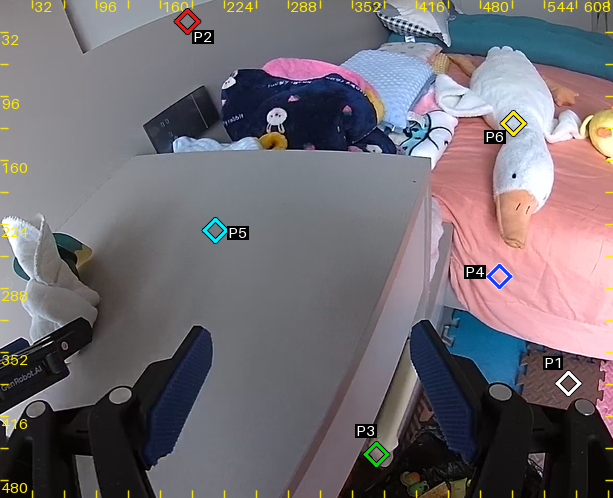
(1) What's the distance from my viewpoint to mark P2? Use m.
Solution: The camera is 0.51 m from mark P2.
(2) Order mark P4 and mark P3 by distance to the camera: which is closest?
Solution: Mark P3 sits closer.
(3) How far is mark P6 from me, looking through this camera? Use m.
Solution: It's 0.62 m away.
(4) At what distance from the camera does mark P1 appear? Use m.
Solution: Estimated at 0.64 m.
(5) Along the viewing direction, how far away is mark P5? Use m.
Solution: I'd estimate 0.27 m.
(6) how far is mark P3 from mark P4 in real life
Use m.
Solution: roughly 0.48 m
